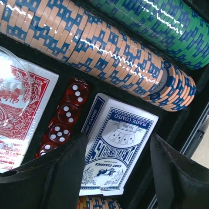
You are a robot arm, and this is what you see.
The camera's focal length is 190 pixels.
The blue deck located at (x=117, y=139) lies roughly 0.021 m from the fingertips.
